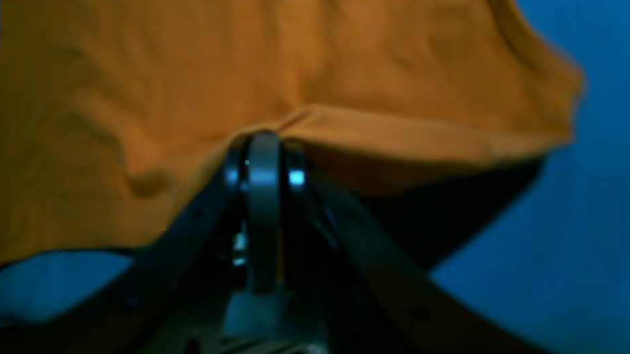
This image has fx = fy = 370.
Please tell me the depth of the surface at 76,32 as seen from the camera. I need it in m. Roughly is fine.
Looking through the camera, the surface at 76,32 is about 0.36 metres away.

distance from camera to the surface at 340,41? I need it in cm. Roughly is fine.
The distance from the camera to the surface at 340,41 is 22 centimetres.

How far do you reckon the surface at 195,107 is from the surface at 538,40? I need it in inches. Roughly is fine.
The straight-line distance between the surface at 195,107 and the surface at 538,40 is 8 inches.

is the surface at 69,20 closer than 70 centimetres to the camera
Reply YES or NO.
YES.

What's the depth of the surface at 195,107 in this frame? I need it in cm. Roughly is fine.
Seen from the camera, the surface at 195,107 lies at a depth of 27 centimetres.

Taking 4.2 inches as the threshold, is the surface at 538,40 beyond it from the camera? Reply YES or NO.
YES.

